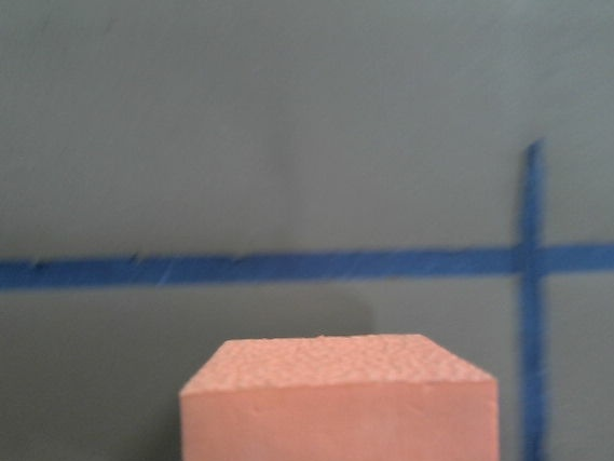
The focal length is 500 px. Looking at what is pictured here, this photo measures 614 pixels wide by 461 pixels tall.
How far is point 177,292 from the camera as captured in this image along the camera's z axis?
0.164 metres

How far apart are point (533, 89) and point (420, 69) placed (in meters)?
0.039

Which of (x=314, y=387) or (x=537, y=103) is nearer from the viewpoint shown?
(x=314, y=387)

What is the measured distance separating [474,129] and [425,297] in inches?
2.32

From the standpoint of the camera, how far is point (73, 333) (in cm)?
16.0

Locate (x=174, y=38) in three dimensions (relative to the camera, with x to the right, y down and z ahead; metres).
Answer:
(-0.043, -0.063, 0.165)

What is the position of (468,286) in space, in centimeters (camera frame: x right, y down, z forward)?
(5.4, 1.9, 17.0)

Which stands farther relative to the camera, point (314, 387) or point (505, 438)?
point (505, 438)

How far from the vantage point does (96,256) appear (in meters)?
0.162

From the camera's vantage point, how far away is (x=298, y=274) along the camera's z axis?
167mm

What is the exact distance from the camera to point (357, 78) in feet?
0.555

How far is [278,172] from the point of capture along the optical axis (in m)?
0.165

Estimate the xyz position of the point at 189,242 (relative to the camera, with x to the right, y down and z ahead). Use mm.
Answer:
(-39, 4, 164)

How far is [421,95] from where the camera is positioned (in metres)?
0.170

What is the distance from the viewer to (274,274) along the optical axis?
0.546 ft

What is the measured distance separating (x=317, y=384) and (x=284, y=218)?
0.077m

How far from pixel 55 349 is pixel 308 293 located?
3.30 inches

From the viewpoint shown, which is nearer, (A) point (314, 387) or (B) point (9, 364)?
(A) point (314, 387)

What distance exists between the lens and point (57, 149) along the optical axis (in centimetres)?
16.1

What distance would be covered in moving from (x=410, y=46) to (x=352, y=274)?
0.259 feet

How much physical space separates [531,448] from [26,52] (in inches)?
8.32
